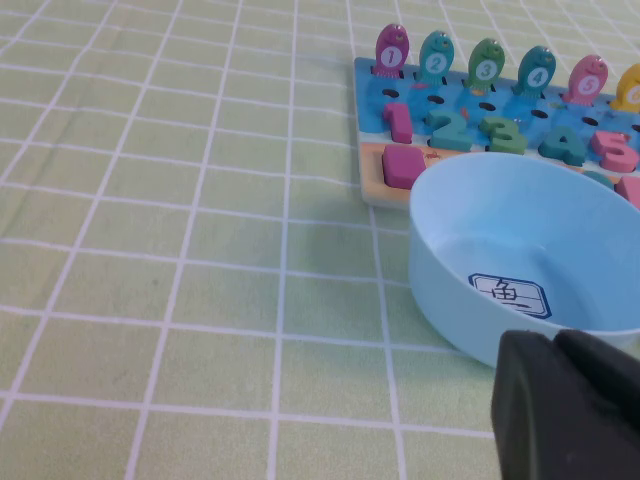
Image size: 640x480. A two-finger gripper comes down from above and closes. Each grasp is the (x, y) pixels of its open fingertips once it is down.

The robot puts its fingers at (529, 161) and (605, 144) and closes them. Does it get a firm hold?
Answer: No

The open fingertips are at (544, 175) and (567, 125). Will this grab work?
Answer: Yes

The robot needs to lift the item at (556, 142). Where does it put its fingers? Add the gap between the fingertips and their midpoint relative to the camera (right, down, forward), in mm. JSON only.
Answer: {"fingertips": [[560, 184], [563, 122]], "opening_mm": 84, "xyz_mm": [160, -64, 408]}

